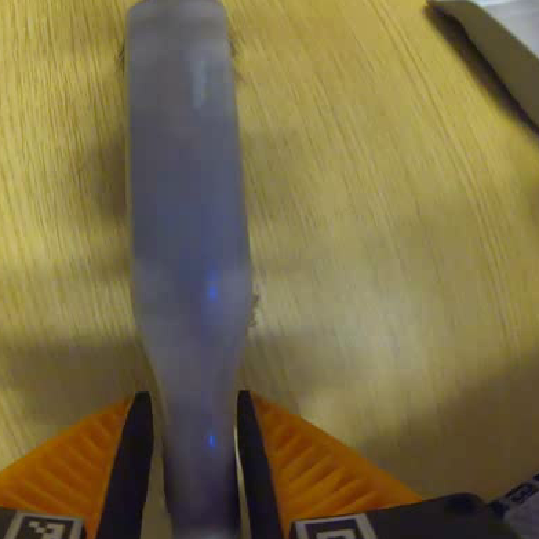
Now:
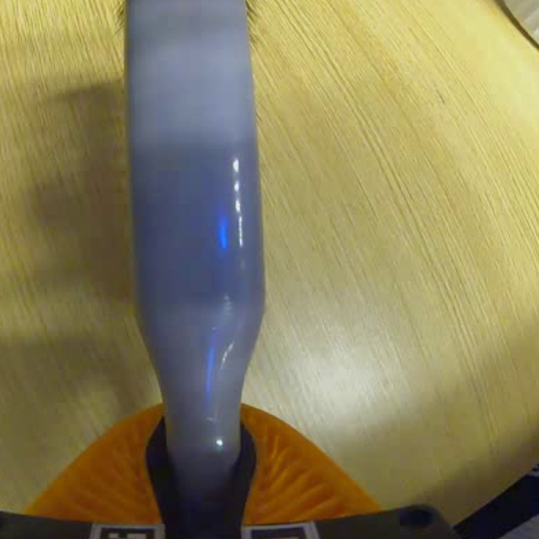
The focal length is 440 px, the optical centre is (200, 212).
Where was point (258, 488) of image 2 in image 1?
on the gripper
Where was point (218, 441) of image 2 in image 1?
on the gripper
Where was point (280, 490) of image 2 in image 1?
on the gripper
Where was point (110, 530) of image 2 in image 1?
on the gripper
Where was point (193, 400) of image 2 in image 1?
moved
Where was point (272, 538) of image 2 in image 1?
on the gripper
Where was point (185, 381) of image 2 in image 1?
moved
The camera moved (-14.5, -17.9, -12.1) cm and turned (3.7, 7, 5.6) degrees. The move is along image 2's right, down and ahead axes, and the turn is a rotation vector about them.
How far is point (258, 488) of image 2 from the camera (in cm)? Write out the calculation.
Same point in image 1: it moves with the camera, so can't triangulate
Depth by eye ≈ 8.9 cm
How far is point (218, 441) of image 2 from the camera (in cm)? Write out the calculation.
Same point in image 1: it moves with the camera, so can't triangulate
Depth by eye ≈ 10.1 cm
